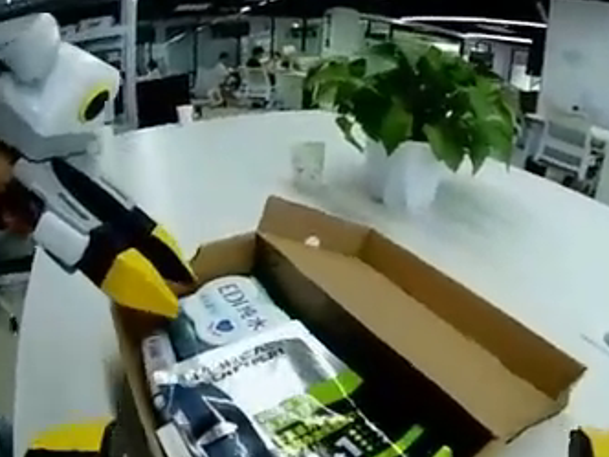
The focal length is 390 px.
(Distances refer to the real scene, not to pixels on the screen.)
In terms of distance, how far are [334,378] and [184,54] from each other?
6752mm

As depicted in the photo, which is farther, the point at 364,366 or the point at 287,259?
the point at 287,259

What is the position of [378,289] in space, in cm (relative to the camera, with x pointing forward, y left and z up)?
(38.3, -7.5, -6.1)

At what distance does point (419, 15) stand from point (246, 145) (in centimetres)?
576.6

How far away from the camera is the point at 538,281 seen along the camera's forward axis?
0.457 metres

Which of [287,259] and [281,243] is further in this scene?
[281,243]

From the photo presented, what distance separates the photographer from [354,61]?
632 millimetres

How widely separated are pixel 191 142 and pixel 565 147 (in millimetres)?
2945

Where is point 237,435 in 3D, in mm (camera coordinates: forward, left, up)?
(192, 40, -114)

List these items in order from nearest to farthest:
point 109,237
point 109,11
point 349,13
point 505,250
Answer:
1. point 109,237
2. point 505,250
3. point 109,11
4. point 349,13

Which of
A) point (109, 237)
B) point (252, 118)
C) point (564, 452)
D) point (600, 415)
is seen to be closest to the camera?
point (109, 237)

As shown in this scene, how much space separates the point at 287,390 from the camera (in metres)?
0.227

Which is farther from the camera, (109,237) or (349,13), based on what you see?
(349,13)

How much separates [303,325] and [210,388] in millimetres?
111

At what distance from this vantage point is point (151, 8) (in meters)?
5.434

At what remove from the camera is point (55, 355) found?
1.078 feet

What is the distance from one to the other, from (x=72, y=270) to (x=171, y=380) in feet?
0.314

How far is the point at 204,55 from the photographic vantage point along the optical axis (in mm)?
6002

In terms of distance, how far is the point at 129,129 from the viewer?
1.930m

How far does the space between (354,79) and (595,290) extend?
508mm

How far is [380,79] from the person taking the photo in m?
0.609

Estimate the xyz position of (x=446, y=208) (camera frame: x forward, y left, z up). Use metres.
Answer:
(0.697, -0.267, 0.040)

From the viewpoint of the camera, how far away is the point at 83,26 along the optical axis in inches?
99.26
